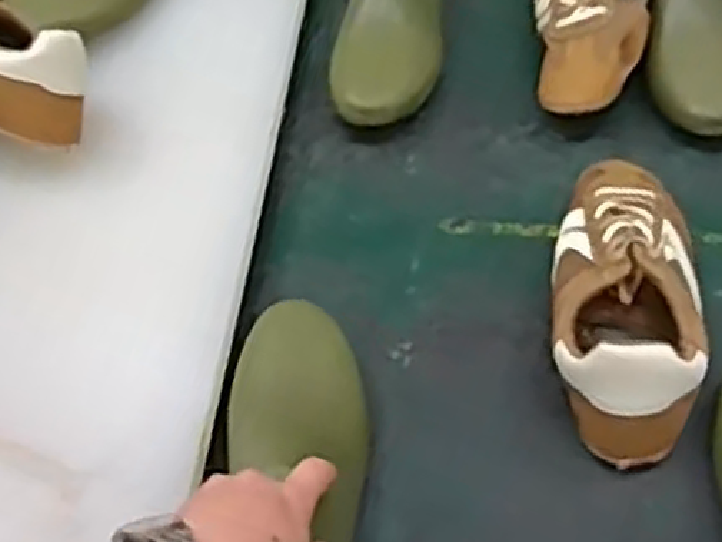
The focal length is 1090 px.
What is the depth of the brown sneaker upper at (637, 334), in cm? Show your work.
Opposite edges: (600, 161), (653, 466)
Actual span: about 21.5 cm
Apparent span = sqrt((653 - 600)^2 + (466 - 161)^2) = 310 px
Distance = focal length * actual span / apparent span = 1090 * 21.5 / 310 = 75.6 cm
